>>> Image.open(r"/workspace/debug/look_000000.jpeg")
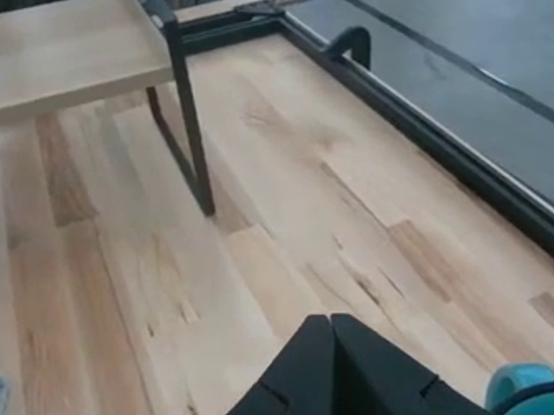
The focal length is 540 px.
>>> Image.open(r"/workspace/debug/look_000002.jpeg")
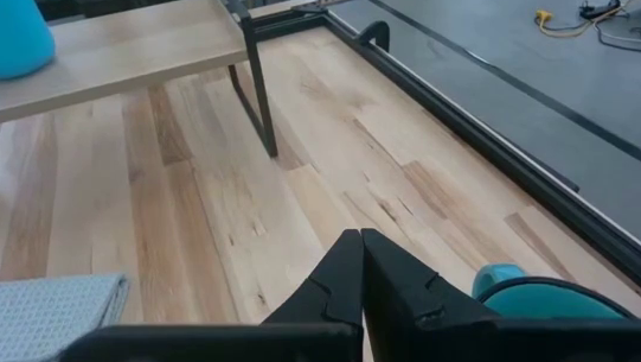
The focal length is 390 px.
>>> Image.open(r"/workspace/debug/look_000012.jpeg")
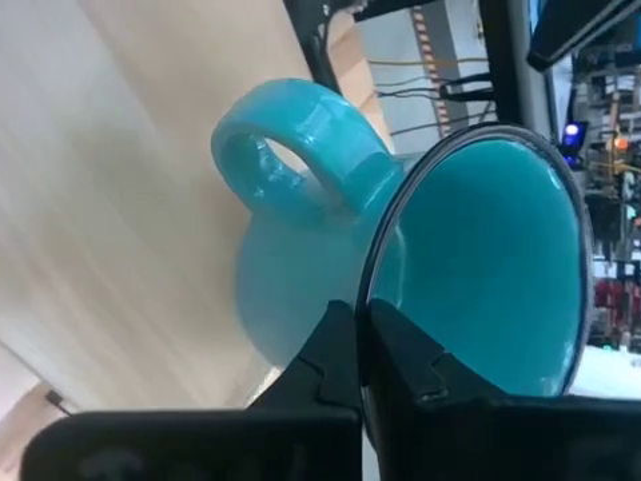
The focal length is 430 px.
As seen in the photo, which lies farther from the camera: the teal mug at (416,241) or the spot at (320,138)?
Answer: teal mug at (416,241)
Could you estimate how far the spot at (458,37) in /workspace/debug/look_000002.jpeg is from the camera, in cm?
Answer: 255.7
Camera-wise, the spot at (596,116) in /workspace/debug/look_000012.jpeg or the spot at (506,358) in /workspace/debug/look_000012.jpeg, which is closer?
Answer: spot at (506,358) in /workspace/debug/look_000012.jpeg
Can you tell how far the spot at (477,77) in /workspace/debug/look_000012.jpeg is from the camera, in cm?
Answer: 117.1
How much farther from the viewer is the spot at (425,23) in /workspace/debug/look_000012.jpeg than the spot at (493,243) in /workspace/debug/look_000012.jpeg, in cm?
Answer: 225.2
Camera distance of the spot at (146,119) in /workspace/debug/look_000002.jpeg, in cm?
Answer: 57.2
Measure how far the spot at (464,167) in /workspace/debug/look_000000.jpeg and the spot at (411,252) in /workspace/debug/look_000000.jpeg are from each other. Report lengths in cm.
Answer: 11.8
